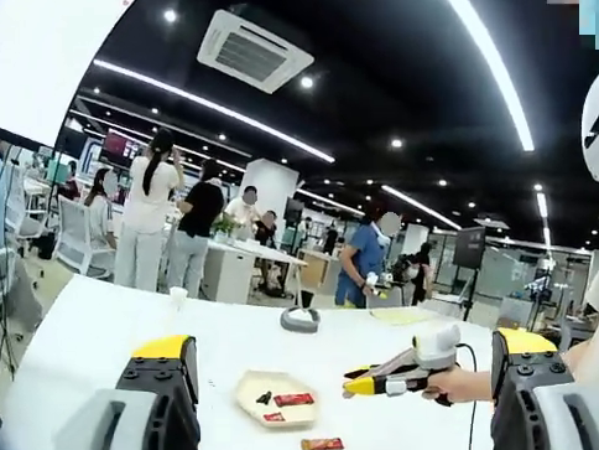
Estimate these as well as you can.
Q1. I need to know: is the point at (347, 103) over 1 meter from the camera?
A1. yes

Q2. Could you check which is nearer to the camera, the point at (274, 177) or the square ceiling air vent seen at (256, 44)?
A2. square ceiling air vent seen at (256, 44)

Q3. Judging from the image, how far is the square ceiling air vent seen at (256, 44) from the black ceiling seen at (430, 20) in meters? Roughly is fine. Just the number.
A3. 1.4

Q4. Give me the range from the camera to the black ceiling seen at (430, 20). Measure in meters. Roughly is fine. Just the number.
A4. 1.3

